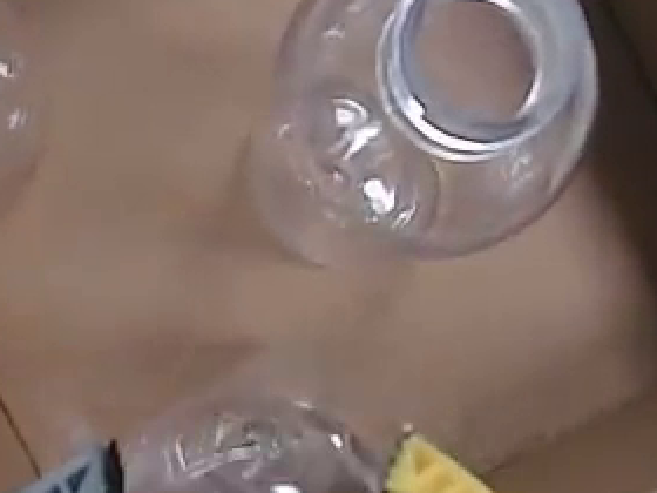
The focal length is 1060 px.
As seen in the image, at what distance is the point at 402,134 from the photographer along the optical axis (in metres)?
0.119

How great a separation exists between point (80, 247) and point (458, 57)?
11.6 cm

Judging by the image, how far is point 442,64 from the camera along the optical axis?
0.116 m

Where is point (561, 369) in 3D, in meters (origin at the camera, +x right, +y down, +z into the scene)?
(0.047, 0.025, 0.225)

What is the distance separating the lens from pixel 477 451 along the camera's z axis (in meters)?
0.224

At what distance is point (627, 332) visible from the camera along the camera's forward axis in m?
0.227

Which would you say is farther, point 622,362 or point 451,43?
point 622,362

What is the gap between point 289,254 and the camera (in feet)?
0.713

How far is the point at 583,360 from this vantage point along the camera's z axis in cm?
22.6

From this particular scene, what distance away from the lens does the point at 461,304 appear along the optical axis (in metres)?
0.221

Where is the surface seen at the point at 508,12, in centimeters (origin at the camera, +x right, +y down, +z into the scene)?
(1.8, -2.4, 11.5)

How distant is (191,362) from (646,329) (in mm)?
92

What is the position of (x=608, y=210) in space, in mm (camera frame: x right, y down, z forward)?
(55, -7, 224)

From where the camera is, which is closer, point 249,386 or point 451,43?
point 451,43

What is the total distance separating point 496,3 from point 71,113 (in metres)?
0.117

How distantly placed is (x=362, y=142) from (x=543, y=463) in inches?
4.30

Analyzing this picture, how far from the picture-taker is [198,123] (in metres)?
0.214

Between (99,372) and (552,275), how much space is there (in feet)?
0.306

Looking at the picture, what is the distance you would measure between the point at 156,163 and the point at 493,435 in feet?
0.290

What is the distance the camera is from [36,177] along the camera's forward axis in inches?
8.21
